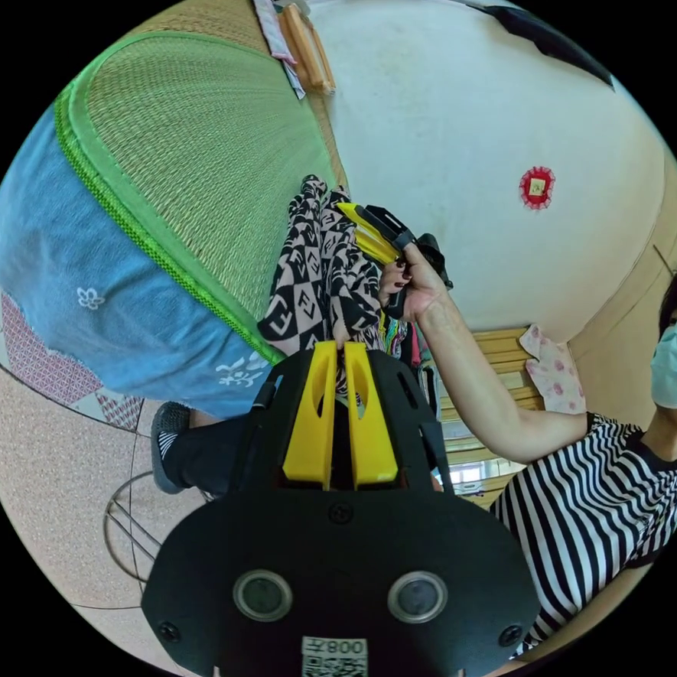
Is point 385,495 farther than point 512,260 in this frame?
No

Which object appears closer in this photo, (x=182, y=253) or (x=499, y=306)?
(x=182, y=253)

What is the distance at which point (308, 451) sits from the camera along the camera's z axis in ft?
0.217

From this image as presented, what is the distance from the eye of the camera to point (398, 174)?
39.03 inches

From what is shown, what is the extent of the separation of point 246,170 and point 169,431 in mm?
757

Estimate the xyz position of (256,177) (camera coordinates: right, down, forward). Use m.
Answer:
(-0.114, -0.226, 0.238)

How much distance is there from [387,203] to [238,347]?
133.3 centimetres

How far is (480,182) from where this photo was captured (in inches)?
36.18

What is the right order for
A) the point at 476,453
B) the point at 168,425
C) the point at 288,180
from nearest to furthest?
the point at 288,180 < the point at 168,425 < the point at 476,453

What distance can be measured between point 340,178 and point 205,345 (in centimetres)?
106.3

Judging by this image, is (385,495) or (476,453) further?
(476,453)

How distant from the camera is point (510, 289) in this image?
1.615 metres

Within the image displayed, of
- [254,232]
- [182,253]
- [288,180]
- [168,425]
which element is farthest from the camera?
[168,425]

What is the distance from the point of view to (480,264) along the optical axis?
4.754 ft

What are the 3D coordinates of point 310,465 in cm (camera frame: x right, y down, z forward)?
(-0.9, 4.1, 6.2)

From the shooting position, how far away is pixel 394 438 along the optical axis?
70mm

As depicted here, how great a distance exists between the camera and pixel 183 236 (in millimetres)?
132

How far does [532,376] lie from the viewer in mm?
1703

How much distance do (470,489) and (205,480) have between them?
222.4 centimetres

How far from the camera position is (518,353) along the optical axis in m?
1.909

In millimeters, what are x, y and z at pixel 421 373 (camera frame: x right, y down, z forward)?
(702, 290, 1698)

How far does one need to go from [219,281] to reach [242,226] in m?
0.085

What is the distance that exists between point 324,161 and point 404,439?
89.2 cm
